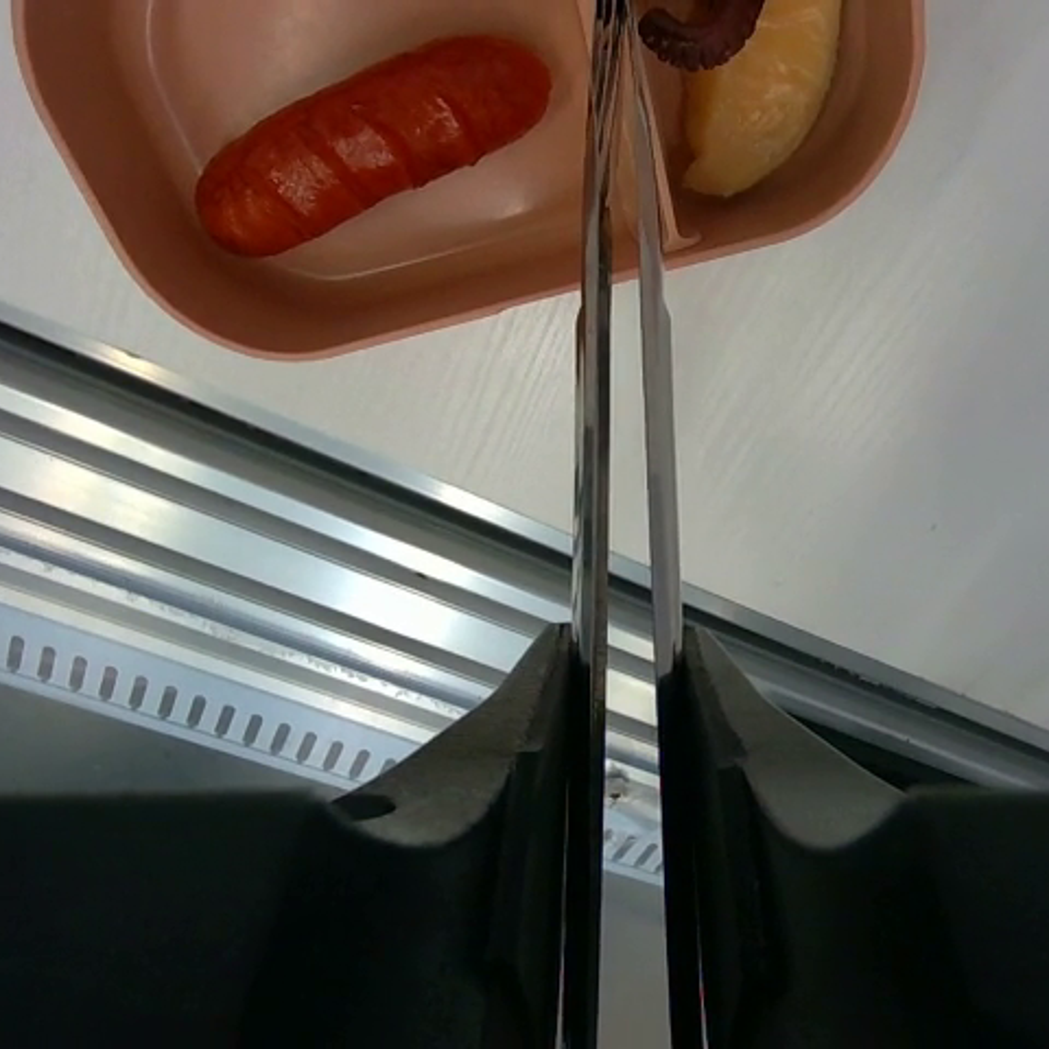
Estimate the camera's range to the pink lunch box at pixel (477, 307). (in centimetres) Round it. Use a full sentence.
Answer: In this image, the depth of the pink lunch box at pixel (477, 307) is roughly 21 centimetres.
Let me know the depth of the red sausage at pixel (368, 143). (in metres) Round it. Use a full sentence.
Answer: The depth of the red sausage at pixel (368, 143) is 0.19 metres.
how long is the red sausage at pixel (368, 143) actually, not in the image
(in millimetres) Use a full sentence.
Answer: The estimated length of the red sausage at pixel (368, 143) is 92 millimetres.
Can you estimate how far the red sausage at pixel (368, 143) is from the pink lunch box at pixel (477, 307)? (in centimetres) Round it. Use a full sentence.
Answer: The pink lunch box at pixel (477, 307) and the red sausage at pixel (368, 143) are 4 centimetres apart.
